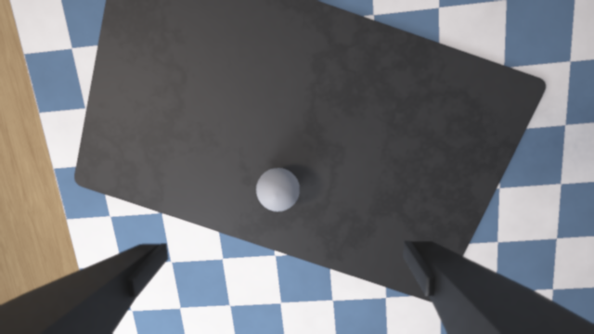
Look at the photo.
Operator: What advance is still needed to bring the fingertips level with the ball?
Robot: 201 millimeters
Operator: How far must you still advance to be level with the spot at (331, 88)?
Robot: 240 millimeters
Operator: To center the gripper on the spot at (338, 121), go left or right?
Robot: right
Operator: Would a 200 millimeters advance of the TCP along its approach vector fall short of the spot at (274, 276)?
Robot: yes
Operator: Where's the ball relative to the claw, left or right?
Robot: left
Operator: What's the remaining forward stroke to the spot at (338, 121)?
Robot: 240 millimeters
